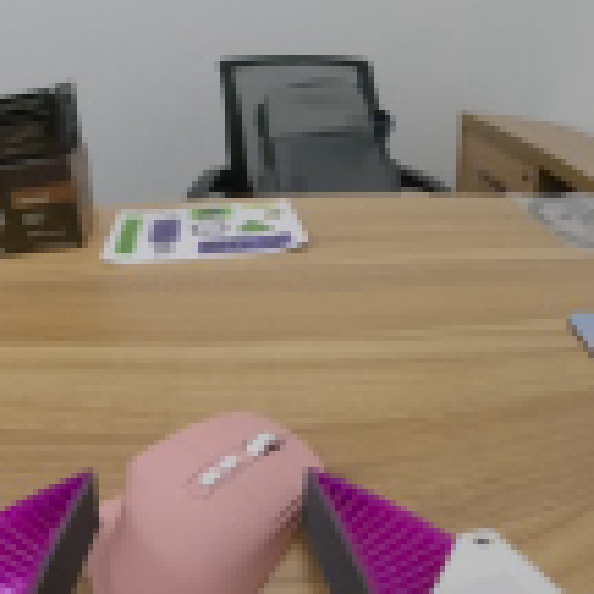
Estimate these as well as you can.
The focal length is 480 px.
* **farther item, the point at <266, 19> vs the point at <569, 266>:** the point at <266, 19>
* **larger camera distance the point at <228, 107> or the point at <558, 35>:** the point at <558, 35>
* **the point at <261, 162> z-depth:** 120.5 centimetres
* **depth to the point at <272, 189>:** 110.6 centimetres
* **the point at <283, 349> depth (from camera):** 32.4 centimetres
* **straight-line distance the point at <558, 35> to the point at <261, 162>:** 144.8 centimetres
